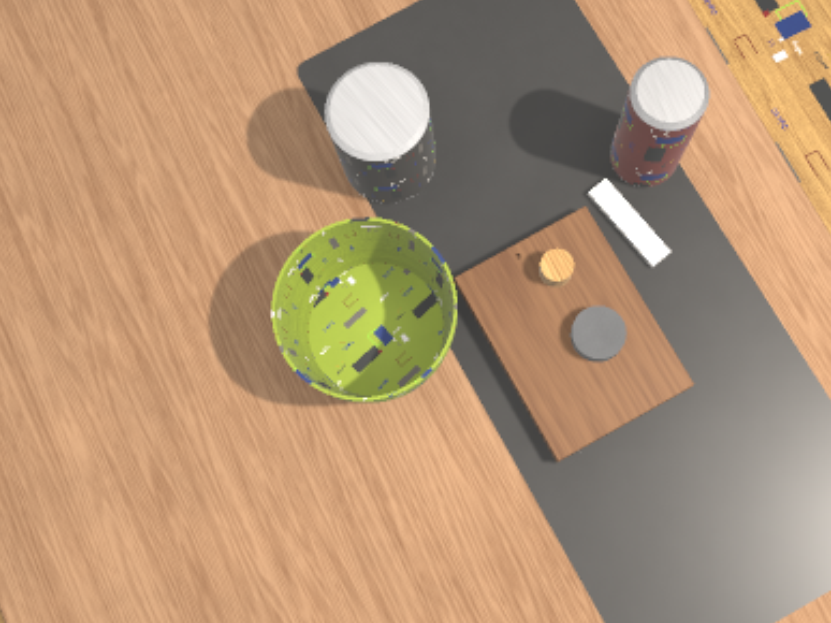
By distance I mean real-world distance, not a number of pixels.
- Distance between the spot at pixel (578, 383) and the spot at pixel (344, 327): 182 millimetres
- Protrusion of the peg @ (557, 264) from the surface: 20 millimetres
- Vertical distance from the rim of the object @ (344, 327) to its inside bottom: 84 millimetres
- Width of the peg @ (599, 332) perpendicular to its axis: 40 millimetres
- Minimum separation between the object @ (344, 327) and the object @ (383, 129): 35 millimetres
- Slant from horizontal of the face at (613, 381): 0 deg
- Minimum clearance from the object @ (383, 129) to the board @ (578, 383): 76 millimetres
